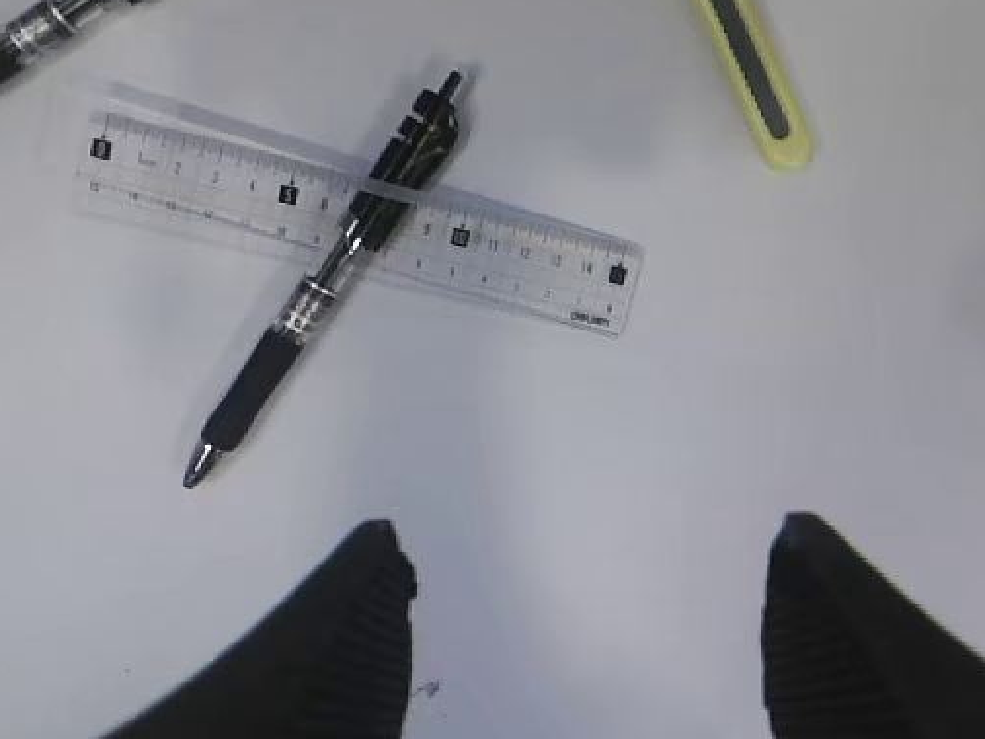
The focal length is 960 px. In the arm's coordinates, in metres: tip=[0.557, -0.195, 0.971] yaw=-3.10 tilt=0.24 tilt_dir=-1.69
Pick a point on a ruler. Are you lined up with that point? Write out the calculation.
Ruler: at (355, 213)
Where the gripper would land: (547, 319)
Gap right in the image ≈ -0.056 m
Gap up in the image ≈ 0.033 m
Image right, in the arm's axes = (cos(yaw), sin(yaw)) = (cos(-3.10), sin(-3.10)) = (-0.999, -0.042)
Image up, in the arm's axes = (-sin(yaw), cos(yaw)) = (0.042, -0.999)
Move = gap right × image right + gap up × image up = -0.056 × (-0.999, -0.042) + 0.033 × (0.042, -0.999) = (0.057, -0.031) m
Target = tip + move = (0.557, -0.195) + (0.057, -0.031) = (0.614, -0.226) m
Length of the move = √(0.057² + (-0.031)²) = 0.065 m
Lined up (within 0.02 m)? 0.065 ≥ 0.02, so no
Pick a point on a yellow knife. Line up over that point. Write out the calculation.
Yellow knife: at (734, 30)
Where the gripper would land: (547, 319)
Gap right in the image ≈ 0.056 m
Gap up in the image ≈ 0.087 m
Image right, in the arm's axes = (cos(yaw), sin(yaw)) = (cos(-3.10), sin(-3.10)) = (-0.999, -0.042)
Image up, in the arm's axes = (-sin(yaw), cos(yaw)) = (0.042, -0.999)
Move = gap right × image right + gap up × image up = 0.056 × (-0.999, -0.042) + 0.087 × (0.042, -0.999) = (-0.052, -0.089) m
Target = tip + move = (0.557, -0.195) + (-0.052, -0.089) = (0.505, -0.284) m
Length of the move = √((-0.052)² + (-0.089)²) = 0.103 m
Lined up before the move (within 0.02 m)? 0.103 ≥ 0.02, so no
